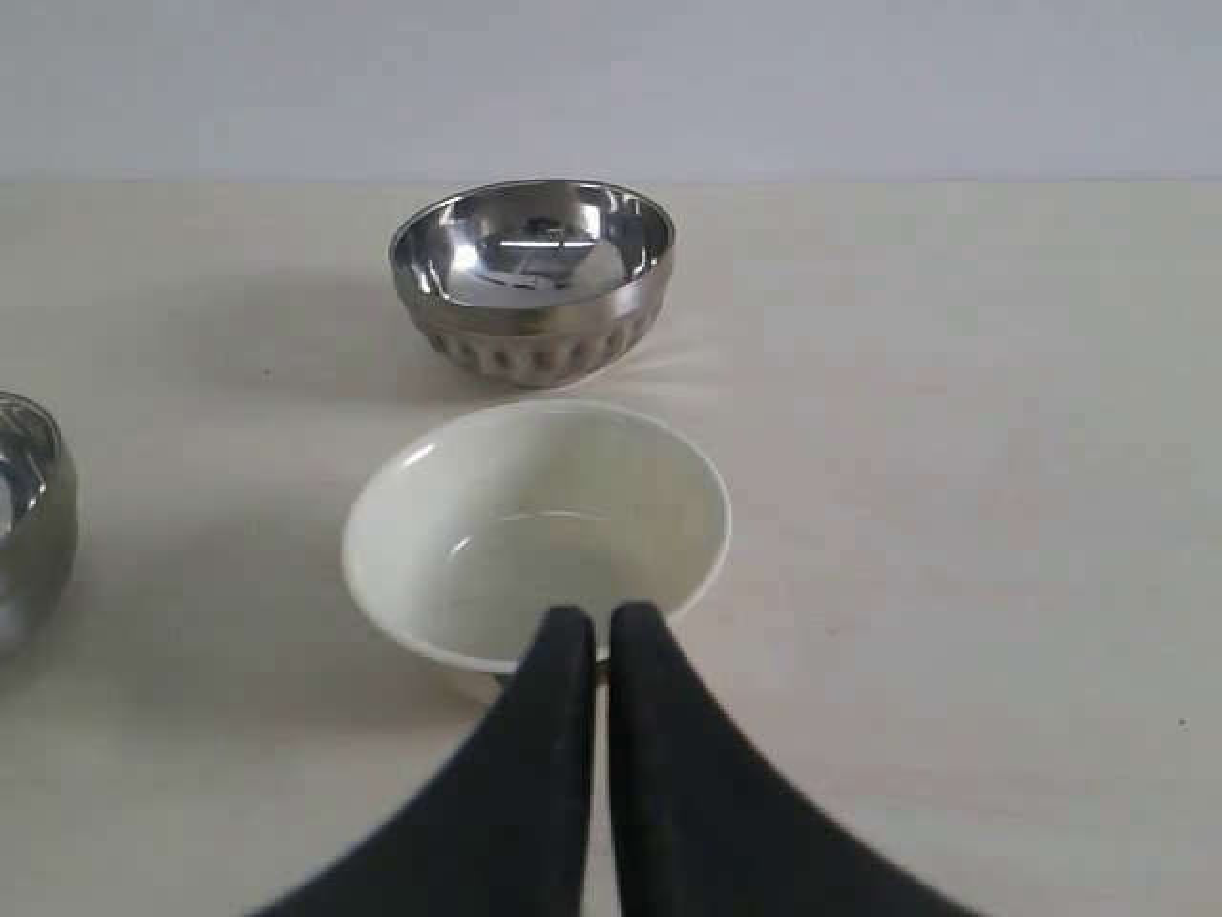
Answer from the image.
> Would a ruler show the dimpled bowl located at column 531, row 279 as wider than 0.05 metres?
Yes.
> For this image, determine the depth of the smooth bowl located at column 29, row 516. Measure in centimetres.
About 31.4 centimetres.
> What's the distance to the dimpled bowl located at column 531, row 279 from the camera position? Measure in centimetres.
About 49.4 centimetres.
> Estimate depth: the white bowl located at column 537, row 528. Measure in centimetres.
About 37.8 centimetres.
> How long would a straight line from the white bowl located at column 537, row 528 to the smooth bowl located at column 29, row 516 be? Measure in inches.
About 6.9 inches.
